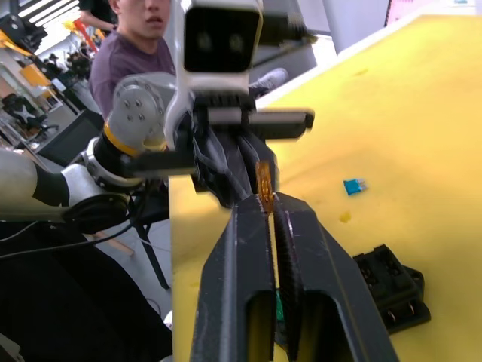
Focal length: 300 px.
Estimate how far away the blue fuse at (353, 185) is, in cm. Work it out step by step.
True span: about 2.0 cm
Endpoints: (345, 188), (365, 183)
Span in the image = sqrt((365 - 345)^2 + (188 - 183)^2) = 21 px
Depth = focal length * true span / span in the image = 300 * 2.0 / 21 = 28.6 cm
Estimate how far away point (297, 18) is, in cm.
17.5
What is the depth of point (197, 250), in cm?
32.8
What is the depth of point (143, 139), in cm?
28.4
